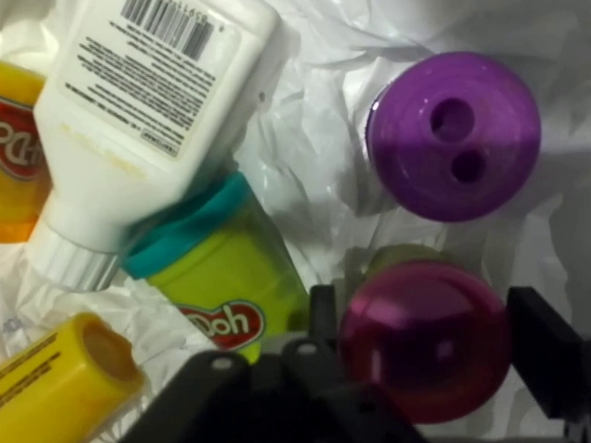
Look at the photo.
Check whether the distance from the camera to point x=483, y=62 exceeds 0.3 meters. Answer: No.
